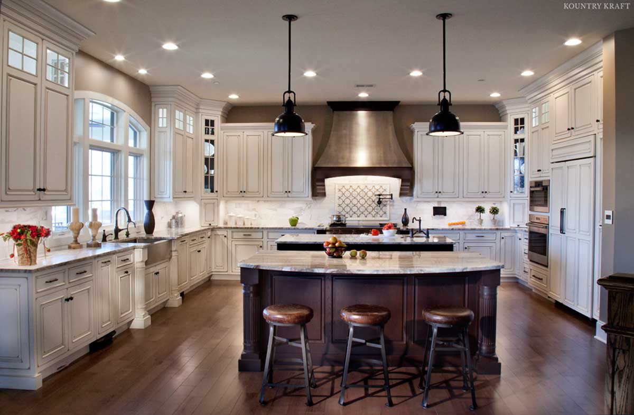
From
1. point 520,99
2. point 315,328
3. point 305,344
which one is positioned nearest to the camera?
point 305,344

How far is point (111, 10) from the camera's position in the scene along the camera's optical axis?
372 cm

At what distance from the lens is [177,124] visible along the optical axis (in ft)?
21.4

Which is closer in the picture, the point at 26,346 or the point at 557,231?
the point at 26,346

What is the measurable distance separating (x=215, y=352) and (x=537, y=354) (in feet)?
9.58

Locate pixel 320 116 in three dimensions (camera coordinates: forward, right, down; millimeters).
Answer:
(7652, 69, -1595)

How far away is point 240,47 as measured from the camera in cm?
469

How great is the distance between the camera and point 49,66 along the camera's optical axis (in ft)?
12.5

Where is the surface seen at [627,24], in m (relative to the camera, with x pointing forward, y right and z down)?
(4.01, 2.84, -1.68)

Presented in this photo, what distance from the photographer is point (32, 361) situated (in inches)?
127

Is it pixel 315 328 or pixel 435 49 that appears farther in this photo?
pixel 435 49

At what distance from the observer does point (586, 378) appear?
11.2 feet

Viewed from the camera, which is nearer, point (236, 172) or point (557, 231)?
point (557, 231)

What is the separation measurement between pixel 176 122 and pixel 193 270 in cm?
220

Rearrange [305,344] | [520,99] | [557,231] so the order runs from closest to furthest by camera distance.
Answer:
[305,344], [557,231], [520,99]

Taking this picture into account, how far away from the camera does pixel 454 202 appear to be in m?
7.68

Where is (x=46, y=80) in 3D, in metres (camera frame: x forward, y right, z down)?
(3.75, -2.31, -1.09)

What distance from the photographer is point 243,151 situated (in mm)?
7496

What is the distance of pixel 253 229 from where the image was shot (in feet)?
23.8

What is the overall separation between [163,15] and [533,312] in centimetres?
521

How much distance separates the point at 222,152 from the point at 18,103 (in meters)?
4.13

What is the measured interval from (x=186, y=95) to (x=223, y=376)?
4.58 metres

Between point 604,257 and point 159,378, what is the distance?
423 cm
